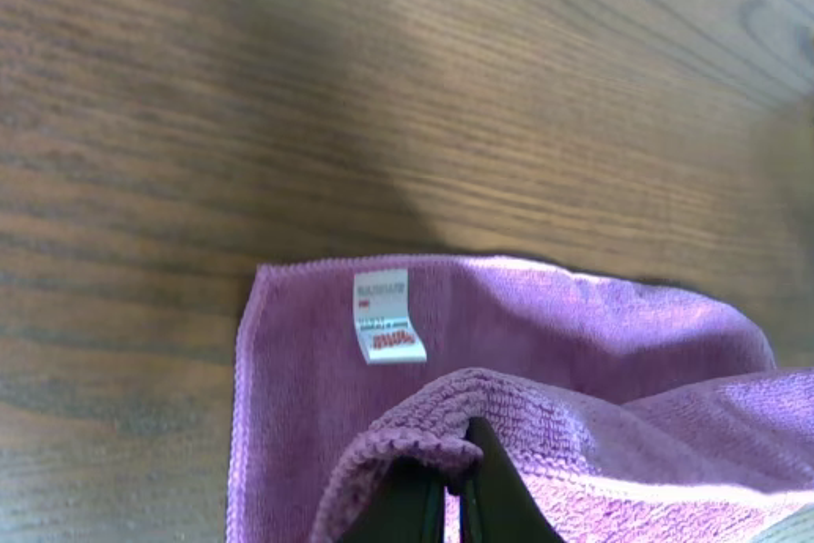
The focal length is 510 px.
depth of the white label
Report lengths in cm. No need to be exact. About 18 cm
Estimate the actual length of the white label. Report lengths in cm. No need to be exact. About 3 cm
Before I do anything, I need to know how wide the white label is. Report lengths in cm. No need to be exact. About 2 cm
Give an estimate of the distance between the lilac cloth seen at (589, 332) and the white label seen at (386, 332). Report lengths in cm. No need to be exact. About 10 cm
